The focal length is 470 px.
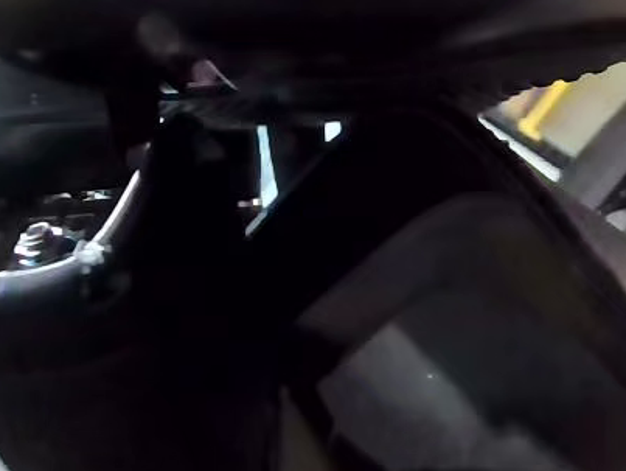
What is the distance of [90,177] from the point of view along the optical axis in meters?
0.063

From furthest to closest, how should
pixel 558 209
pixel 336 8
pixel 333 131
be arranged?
pixel 333 131
pixel 558 209
pixel 336 8

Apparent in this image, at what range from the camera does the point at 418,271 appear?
8.7cm

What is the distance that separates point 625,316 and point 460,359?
27mm

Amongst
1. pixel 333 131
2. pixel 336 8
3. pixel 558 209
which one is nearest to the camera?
pixel 336 8

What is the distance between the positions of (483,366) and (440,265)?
0.017m

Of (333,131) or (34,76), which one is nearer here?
(34,76)

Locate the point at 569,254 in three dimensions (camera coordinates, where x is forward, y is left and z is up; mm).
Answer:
(69, -36, -2)

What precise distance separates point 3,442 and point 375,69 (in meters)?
0.070

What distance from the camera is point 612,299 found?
6.5cm

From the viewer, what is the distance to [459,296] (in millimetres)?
82

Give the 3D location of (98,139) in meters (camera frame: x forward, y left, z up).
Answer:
(0.060, 0.029, 0.013)

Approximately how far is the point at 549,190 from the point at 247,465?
6.3 cm

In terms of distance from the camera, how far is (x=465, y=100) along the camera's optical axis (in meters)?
0.076

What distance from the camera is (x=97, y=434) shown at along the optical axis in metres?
0.062

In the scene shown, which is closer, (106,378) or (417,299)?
(106,378)

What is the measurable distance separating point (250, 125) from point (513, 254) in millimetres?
51

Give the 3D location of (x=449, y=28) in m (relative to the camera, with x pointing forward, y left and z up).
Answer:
(0.054, -0.016, 0.024)

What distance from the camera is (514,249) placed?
0.075m

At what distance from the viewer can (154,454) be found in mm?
66

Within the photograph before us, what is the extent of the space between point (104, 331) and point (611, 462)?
0.068 meters

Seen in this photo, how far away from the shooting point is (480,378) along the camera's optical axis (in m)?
0.081
